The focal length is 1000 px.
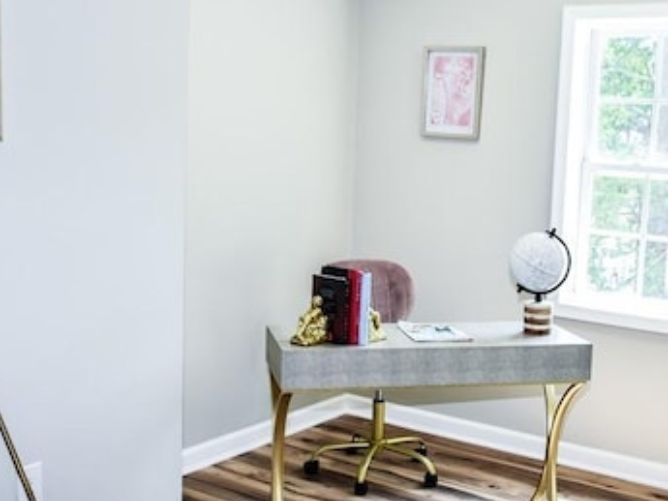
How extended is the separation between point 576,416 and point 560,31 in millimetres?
1723

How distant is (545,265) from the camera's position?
3.59m

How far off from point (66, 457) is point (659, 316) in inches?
98.1

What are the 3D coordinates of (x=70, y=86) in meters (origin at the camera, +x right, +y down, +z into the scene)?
(-0.75, -0.47, 2.98)

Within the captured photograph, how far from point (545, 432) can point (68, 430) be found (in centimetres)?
235

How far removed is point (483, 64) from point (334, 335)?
180cm

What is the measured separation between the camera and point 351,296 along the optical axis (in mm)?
3375

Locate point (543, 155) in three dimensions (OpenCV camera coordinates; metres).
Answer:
(0.94, -0.43, 4.49)

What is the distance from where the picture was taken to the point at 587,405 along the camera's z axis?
442cm

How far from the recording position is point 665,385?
13.8 ft

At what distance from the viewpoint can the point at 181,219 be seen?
133 inches

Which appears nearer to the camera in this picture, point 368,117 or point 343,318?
point 343,318

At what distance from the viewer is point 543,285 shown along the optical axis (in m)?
3.63

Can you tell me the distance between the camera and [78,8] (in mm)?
2984

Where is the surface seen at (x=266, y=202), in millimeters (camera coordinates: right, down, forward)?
(-304, -219, 4622)

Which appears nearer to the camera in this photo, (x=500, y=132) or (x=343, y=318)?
(x=343, y=318)

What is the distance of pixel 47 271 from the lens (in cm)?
298

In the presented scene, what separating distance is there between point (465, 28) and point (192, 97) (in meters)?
1.35

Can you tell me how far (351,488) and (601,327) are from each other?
1309 millimetres

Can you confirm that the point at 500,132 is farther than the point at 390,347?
Yes

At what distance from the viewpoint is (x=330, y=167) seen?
16.4 feet
